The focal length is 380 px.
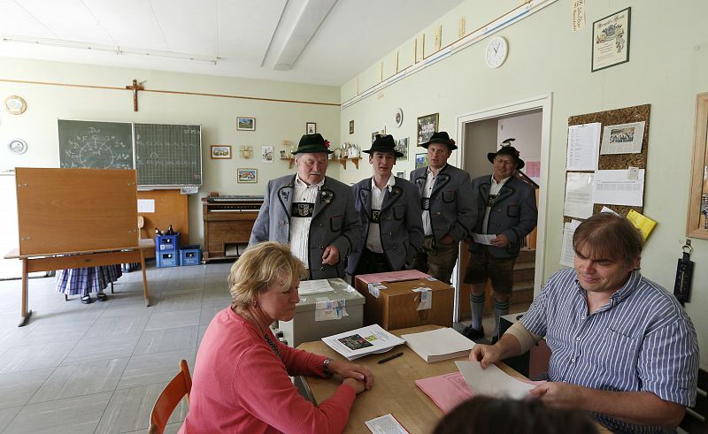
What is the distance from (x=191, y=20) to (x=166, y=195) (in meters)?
3.08

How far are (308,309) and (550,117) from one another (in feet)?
7.28

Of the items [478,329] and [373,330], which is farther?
[478,329]

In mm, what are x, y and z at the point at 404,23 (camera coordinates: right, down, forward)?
(547, -2082, 4074)

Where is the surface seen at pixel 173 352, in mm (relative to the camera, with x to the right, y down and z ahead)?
(-1501, 1128, 3160)

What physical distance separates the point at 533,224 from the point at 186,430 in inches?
112

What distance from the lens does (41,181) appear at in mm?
3602

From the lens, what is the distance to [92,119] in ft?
19.1

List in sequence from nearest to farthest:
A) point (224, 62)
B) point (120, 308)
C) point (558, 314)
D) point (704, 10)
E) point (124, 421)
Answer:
point (558, 314) → point (704, 10) → point (124, 421) → point (120, 308) → point (224, 62)

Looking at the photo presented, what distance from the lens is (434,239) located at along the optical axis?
3.22m

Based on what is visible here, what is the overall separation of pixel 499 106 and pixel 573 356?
2.34 meters

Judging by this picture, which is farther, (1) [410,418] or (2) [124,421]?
(2) [124,421]

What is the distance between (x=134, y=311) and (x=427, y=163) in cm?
357

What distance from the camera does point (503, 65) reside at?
3.12 metres

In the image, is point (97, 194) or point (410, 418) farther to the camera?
point (97, 194)

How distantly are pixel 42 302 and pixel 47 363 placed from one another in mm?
1793

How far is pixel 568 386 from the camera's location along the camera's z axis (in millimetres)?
1122

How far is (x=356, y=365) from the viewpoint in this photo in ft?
4.28

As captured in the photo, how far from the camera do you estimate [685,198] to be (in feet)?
6.35

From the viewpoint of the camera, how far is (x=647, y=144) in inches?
82.4

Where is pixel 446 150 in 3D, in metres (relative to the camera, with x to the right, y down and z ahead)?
(0.78, -0.56, 3.21)

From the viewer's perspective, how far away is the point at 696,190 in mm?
1880

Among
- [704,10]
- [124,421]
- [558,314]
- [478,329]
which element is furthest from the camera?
[478,329]
